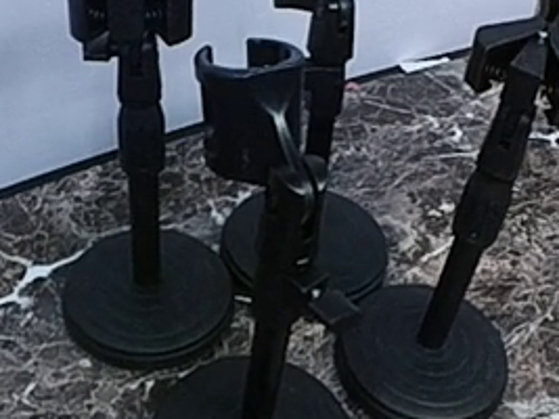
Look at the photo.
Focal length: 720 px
Work out how far pixel x=277, y=153 is from the camera's viewpoint.
0.252 m.
Work out how far pixel x=543, y=399 is from the camera's viewpoint.
0.420 m.
Work out how far pixel x=501, y=277 is from the camera's viewpoint.
0.499 m.
Work out how far pixel x=432, y=116 is from the camera's viewpoint.
0.649 m.
Work out how far pixel x=493, y=166 is from the camera's viewpoint.
0.321 m.
Work out how far pixel x=3, y=327 is from the camera's viewpoint.
0.422 m.
Is distance camera to pixel x=114, y=392 smaller than 0.3 m? (yes/no)
No.
I need the actual distance from pixel x=114, y=392 to pixel x=432, y=116, not the on-screen one.
0.395 m.
